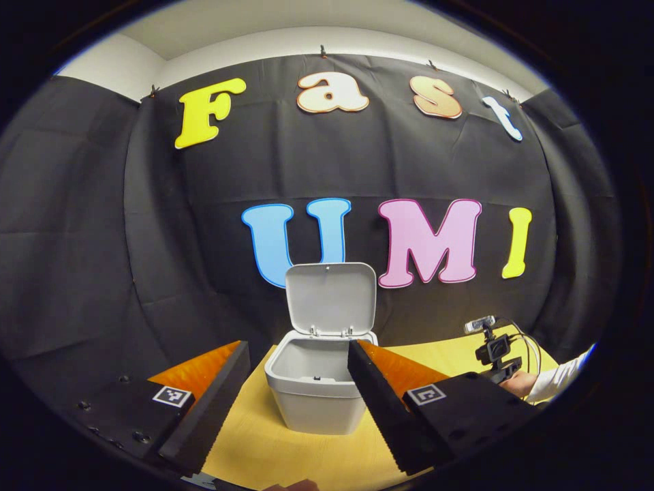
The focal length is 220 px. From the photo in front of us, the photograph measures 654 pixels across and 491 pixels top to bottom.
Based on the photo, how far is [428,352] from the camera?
2.326 ft

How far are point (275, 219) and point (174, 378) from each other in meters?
0.623

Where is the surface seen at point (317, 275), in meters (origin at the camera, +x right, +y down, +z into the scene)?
(-0.020, 0.071, 0.457)

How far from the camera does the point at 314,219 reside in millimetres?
662

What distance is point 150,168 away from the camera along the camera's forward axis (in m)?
0.573

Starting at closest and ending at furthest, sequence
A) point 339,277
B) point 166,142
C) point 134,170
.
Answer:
point 339,277
point 134,170
point 166,142

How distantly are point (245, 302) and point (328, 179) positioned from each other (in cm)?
56.5

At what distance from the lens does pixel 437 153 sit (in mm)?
599

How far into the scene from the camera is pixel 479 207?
1.987ft

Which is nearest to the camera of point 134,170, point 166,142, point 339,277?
point 339,277

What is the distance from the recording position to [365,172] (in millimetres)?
629

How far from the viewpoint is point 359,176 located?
2.077ft

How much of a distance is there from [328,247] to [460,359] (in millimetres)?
715

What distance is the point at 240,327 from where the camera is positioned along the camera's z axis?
2.507 ft

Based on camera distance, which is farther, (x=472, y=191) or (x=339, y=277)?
(x=472, y=191)

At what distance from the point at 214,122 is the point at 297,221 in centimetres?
55.5

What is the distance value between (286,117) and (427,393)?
31.85 inches

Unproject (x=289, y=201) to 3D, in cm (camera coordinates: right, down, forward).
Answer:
(-11.5, -15.7, 66.0)

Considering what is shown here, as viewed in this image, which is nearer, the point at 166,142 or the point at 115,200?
the point at 115,200

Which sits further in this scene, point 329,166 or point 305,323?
point 329,166

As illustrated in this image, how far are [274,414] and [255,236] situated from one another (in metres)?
0.660

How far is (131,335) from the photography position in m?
0.479

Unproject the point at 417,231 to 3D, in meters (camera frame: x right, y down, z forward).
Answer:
(0.284, -0.050, 0.642)
